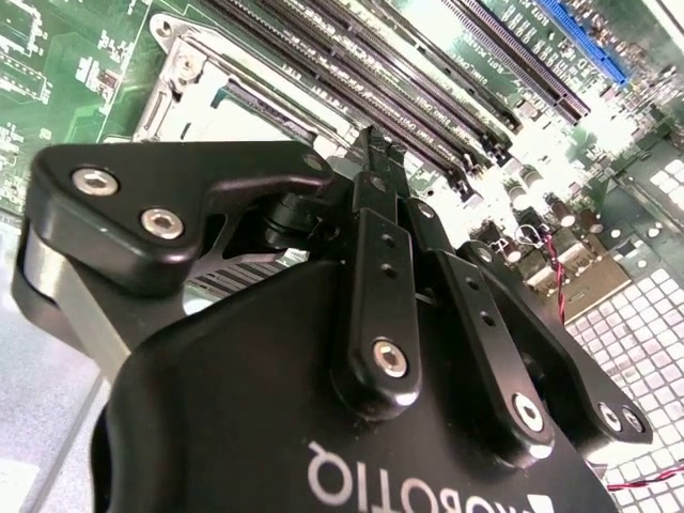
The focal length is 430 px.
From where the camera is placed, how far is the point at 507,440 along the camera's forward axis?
71 millimetres

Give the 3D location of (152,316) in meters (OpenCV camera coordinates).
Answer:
(-0.033, 0.011, 0.073)

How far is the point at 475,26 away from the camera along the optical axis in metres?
0.14

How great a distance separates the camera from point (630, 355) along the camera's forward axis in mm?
174

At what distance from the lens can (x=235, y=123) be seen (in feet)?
0.54

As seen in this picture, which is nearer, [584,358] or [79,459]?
[584,358]

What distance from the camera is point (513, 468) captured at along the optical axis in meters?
0.07

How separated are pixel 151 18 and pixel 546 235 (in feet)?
0.60

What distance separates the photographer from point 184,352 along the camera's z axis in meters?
0.06

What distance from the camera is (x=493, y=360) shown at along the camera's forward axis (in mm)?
82

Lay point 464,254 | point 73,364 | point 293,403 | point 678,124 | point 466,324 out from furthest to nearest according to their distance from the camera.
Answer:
point 73,364 → point 678,124 → point 464,254 → point 466,324 → point 293,403

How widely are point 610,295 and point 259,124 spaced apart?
0.17 metres

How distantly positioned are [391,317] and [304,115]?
11.5 centimetres

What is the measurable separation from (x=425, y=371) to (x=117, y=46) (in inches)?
6.18

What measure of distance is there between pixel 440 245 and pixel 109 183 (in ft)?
0.28

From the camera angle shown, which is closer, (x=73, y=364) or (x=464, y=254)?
(x=464, y=254)

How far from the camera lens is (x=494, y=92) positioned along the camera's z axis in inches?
6.55

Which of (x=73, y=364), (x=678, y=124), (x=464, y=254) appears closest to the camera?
(x=464, y=254)

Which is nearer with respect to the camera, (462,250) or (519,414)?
(519,414)

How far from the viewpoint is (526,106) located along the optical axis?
17.0cm

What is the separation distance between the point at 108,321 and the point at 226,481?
3.4 cm

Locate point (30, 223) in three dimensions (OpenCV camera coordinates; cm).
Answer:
(-5.4, -0.5, 7.3)

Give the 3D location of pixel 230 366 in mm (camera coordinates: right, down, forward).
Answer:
(-16, 17, 63)
